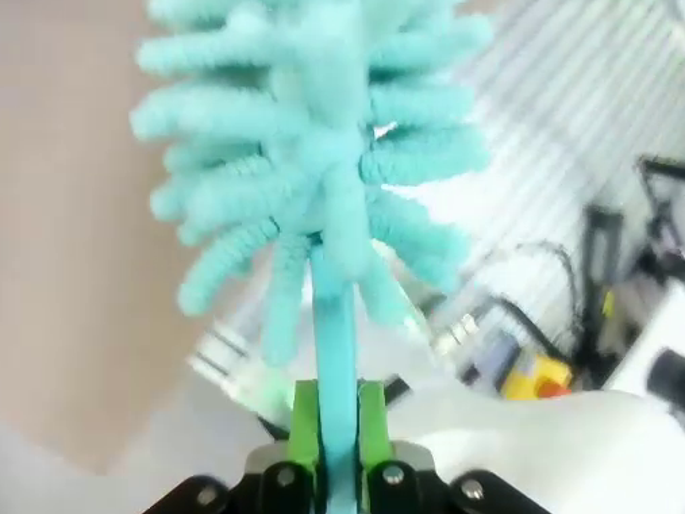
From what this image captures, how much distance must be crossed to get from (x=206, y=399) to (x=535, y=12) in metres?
1.19

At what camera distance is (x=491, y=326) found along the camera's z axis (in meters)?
0.62

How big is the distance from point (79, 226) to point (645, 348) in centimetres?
72.9

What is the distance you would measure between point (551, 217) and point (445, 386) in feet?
1.22

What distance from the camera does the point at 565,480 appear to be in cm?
22.2

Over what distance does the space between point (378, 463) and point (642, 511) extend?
197 millimetres

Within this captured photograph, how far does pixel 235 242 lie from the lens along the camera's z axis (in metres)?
0.10

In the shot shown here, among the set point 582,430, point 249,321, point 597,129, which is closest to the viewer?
point 582,430

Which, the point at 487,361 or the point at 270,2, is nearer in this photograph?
the point at 270,2

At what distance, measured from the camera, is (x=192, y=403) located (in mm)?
1263

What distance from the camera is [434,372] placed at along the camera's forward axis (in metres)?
0.38

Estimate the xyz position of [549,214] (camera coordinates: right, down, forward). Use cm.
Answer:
(27.7, -6.0, 61.8)

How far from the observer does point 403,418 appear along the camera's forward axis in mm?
335

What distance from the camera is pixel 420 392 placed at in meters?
0.35

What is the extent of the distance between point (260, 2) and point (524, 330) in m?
0.64

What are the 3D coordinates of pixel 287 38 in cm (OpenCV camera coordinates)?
(-0.9, -3.7, 7.8)

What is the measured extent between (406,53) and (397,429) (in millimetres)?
290

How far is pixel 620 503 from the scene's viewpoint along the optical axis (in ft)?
0.67

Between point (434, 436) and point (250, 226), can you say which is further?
point (434, 436)

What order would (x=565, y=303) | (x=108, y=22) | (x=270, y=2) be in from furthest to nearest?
(x=565, y=303), (x=108, y=22), (x=270, y=2)

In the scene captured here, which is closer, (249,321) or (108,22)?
(108,22)

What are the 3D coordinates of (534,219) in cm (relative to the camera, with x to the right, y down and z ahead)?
(25.2, -5.1, 61.1)

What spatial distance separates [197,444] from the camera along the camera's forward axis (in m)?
1.31
